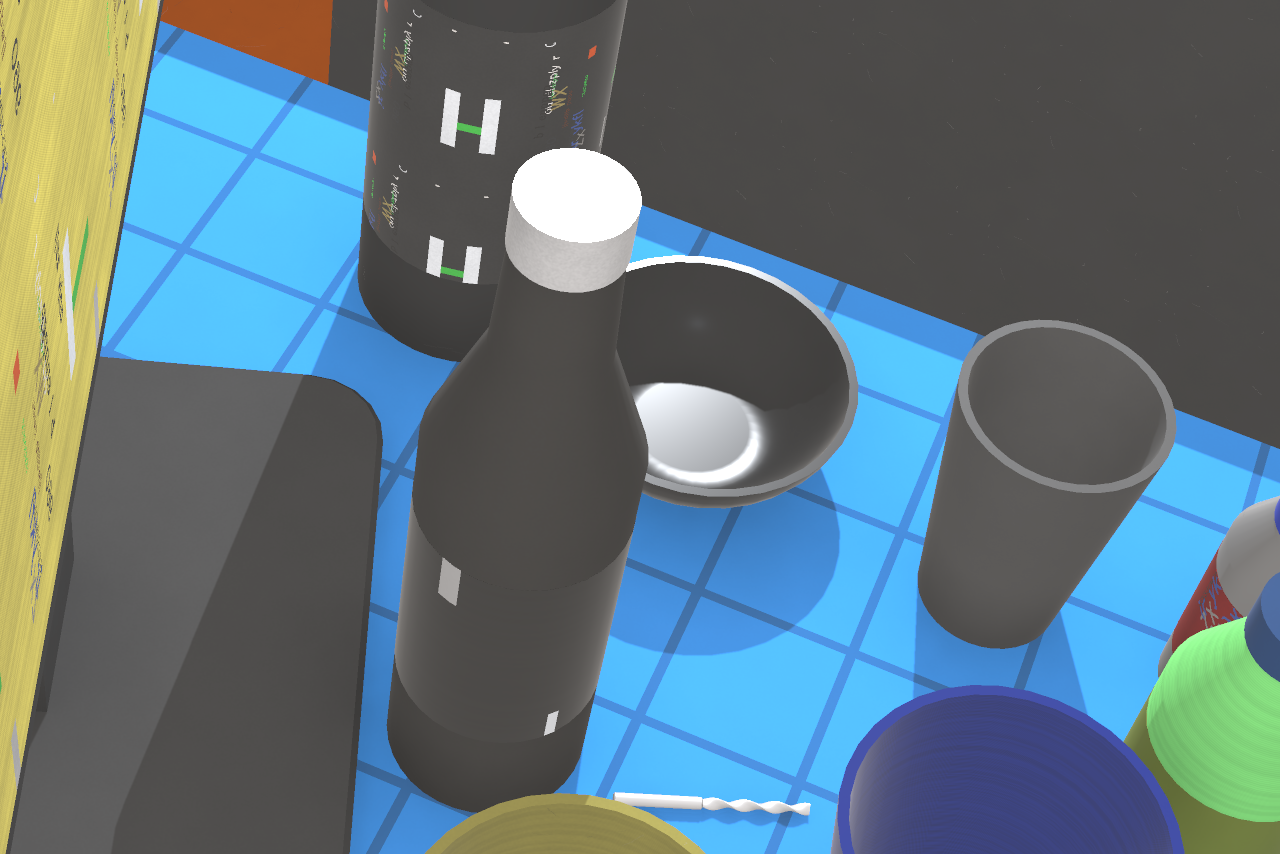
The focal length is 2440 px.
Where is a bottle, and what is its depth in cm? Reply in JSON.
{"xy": [523, 504], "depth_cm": 60.7}
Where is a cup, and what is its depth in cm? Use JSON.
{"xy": [1019, 517], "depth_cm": 71.9}
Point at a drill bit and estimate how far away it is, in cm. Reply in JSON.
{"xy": [706, 803], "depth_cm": 72.8}
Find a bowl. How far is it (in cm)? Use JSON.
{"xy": [731, 380], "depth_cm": 83.3}
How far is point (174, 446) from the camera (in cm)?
77.5
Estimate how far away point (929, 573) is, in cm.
77.7
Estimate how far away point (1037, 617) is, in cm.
76.8
